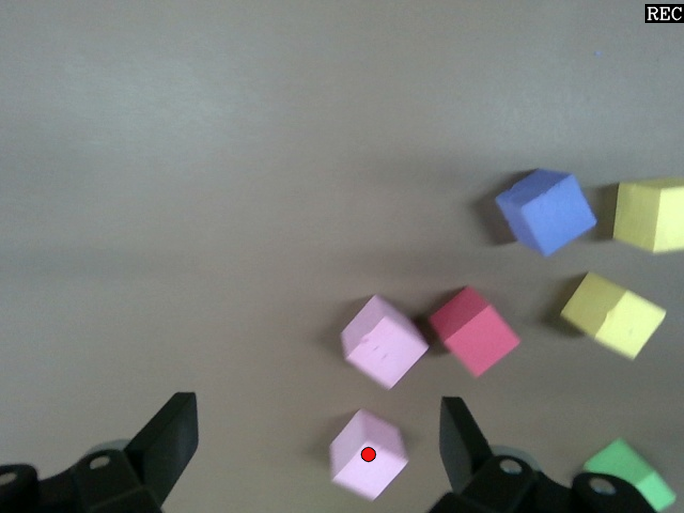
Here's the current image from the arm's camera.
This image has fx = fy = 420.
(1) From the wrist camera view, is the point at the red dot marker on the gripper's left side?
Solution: nope
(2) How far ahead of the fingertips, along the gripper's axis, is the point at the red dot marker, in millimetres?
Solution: 288
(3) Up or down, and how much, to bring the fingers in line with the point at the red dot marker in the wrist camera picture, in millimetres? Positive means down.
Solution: +183
